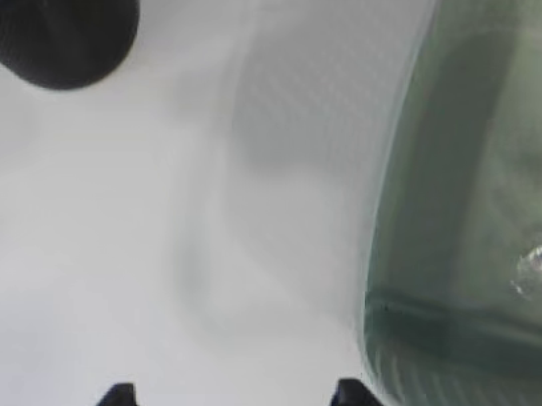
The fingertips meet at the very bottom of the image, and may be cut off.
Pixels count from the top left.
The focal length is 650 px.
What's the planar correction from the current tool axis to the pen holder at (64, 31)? left by 2.6 inches, up by 1.9 inches
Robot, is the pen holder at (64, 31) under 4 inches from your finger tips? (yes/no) no
